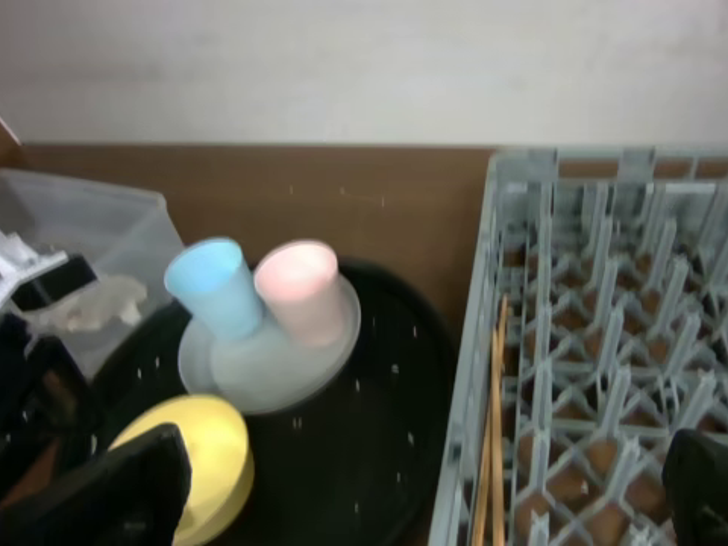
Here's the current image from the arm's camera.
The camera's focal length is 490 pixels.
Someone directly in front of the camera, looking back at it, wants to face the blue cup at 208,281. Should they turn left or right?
right
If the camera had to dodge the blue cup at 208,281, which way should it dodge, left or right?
right
